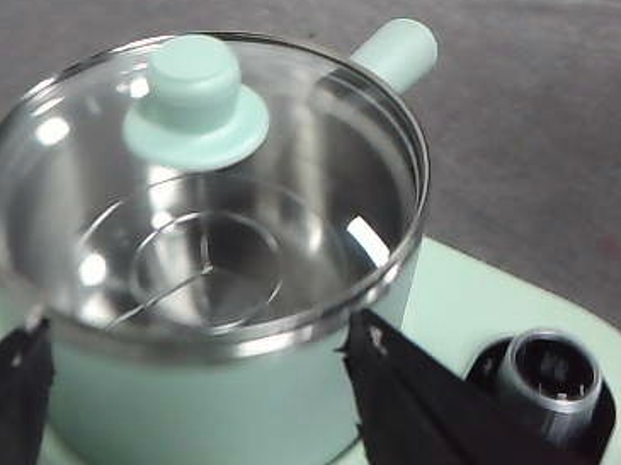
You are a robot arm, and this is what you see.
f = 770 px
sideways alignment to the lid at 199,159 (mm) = left 1
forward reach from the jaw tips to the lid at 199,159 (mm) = 125
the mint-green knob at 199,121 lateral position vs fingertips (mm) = left 1
